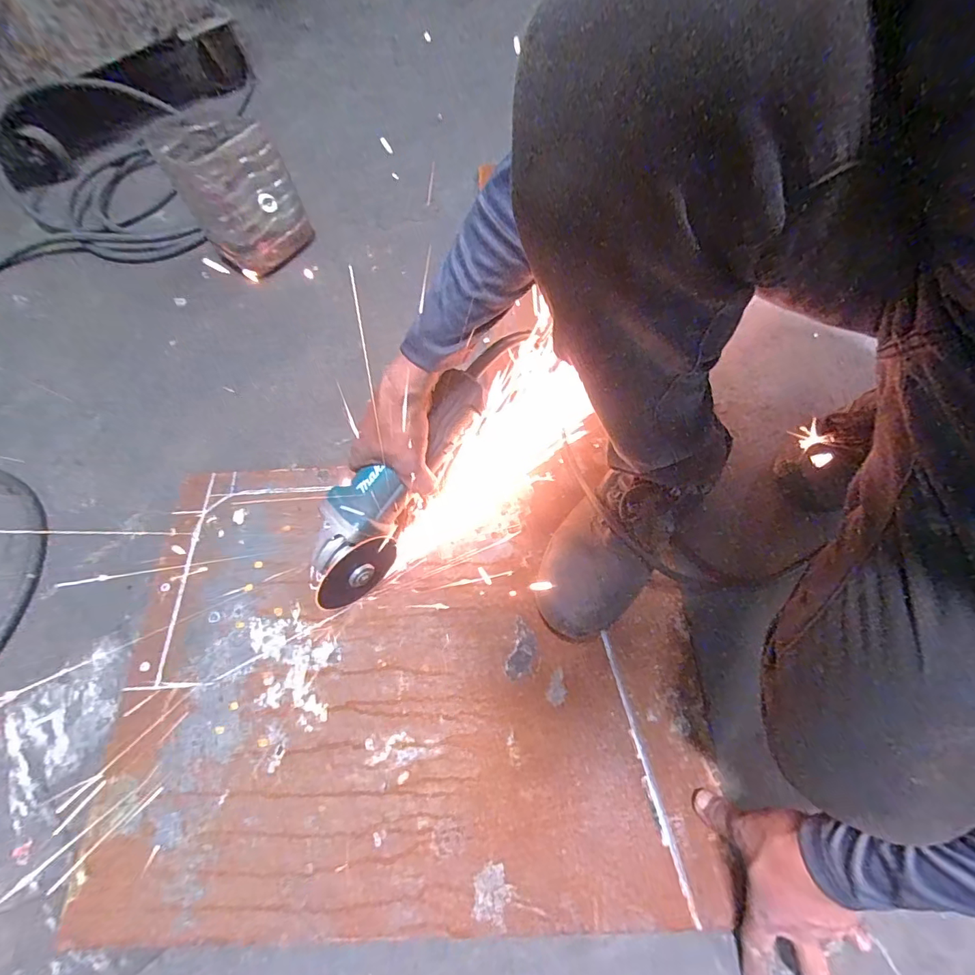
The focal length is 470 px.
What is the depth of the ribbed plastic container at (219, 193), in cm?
78.0
